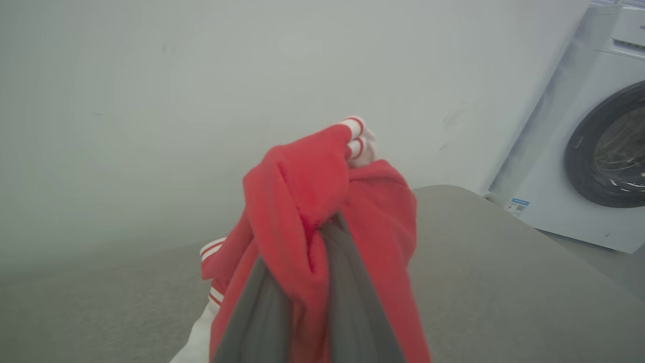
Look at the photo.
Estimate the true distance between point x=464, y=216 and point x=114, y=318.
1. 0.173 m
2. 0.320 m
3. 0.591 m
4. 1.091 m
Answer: 3
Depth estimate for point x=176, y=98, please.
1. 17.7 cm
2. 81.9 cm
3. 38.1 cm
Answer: 3
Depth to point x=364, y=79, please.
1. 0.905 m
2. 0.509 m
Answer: 2
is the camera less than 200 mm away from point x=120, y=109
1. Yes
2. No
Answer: 2
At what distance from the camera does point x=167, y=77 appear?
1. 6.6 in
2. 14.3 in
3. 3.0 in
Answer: 2
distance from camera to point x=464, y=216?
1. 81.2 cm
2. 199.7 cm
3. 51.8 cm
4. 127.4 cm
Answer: 3
